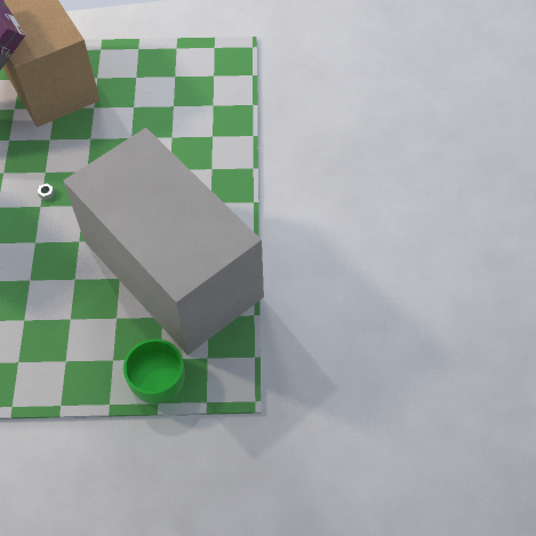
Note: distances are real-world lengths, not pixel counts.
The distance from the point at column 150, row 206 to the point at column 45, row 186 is 0.125 meters.
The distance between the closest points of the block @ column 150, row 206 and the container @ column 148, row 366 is 0.006 meters.
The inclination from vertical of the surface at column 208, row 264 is 90 deg.
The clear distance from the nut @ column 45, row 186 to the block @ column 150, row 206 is 0.045 meters.
